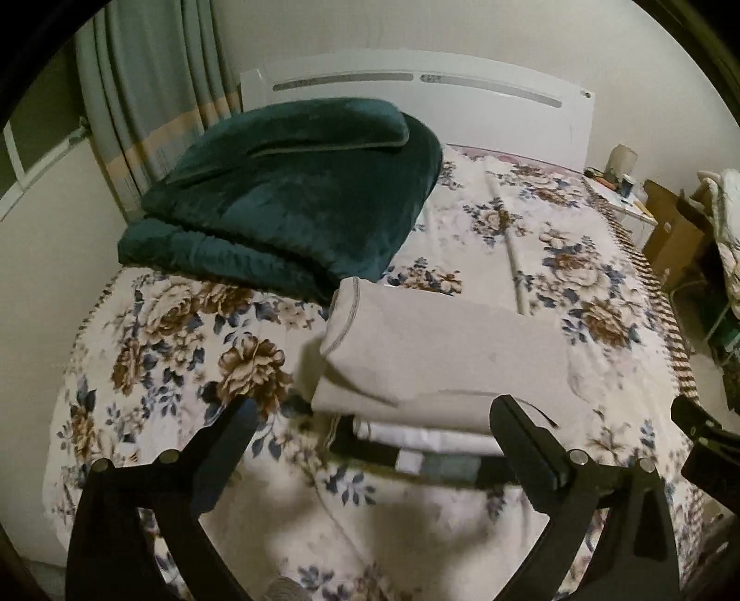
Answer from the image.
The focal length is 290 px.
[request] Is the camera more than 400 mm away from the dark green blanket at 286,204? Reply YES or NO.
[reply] YES
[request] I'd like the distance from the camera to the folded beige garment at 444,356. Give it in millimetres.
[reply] 286 mm
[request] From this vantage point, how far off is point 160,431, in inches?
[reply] 14.5 in
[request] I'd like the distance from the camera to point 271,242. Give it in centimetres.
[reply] 48.6 cm
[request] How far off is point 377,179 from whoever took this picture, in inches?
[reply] 21.9 in
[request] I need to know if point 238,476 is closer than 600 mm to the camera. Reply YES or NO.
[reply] YES
